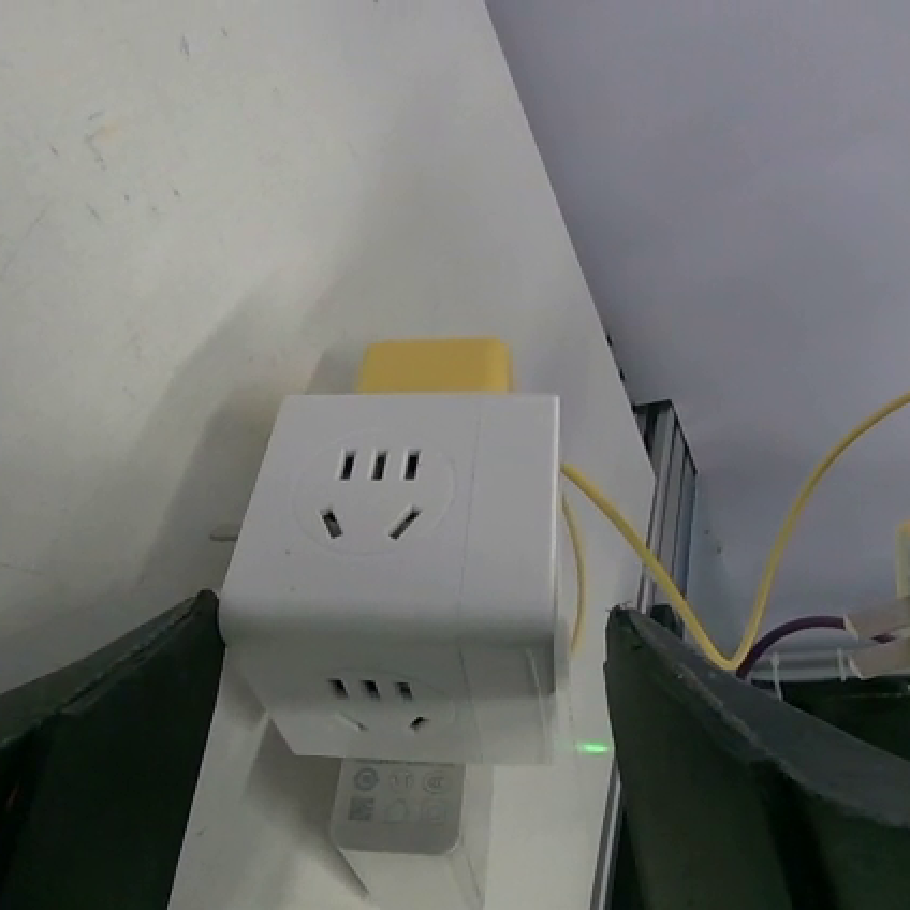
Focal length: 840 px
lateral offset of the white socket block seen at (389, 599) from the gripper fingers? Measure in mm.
left 3mm
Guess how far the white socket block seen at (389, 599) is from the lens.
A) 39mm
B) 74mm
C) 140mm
C
